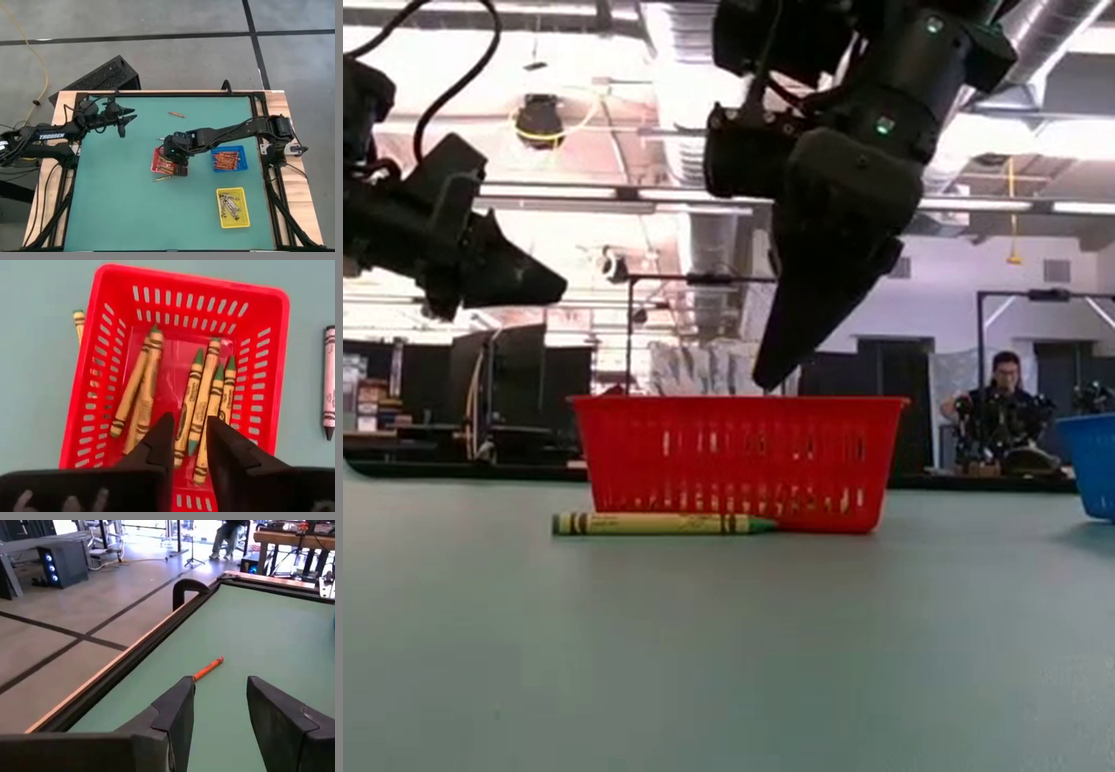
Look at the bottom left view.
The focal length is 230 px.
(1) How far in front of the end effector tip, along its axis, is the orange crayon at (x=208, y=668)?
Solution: 24.1 centimetres.
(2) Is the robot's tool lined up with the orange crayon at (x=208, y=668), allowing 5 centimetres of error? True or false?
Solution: False.
